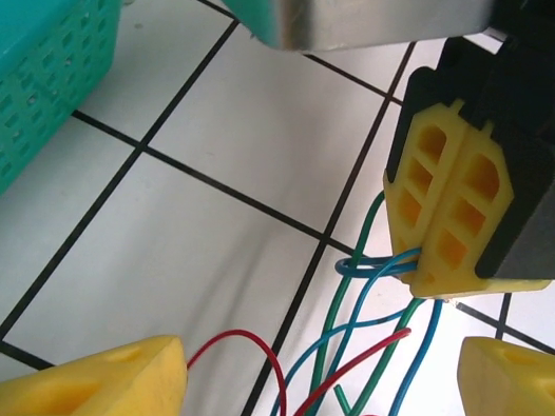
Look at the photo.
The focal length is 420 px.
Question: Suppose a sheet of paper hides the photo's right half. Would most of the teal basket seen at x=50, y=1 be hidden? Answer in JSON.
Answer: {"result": "no"}

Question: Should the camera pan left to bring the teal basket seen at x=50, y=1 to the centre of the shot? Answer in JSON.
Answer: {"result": "yes"}

